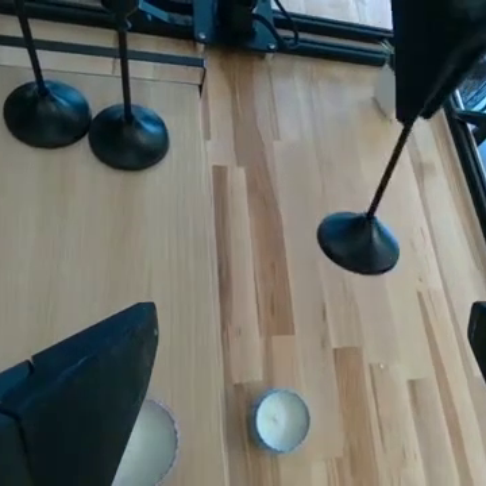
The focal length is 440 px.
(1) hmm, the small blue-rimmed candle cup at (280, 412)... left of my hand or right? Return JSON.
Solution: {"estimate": "left"}
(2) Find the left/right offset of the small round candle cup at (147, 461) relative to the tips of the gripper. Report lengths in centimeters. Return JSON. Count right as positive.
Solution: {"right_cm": -9.5}
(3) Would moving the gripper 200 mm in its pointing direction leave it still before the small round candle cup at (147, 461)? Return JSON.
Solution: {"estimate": false}
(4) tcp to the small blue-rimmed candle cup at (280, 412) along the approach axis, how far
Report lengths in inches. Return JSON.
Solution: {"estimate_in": 10.6}
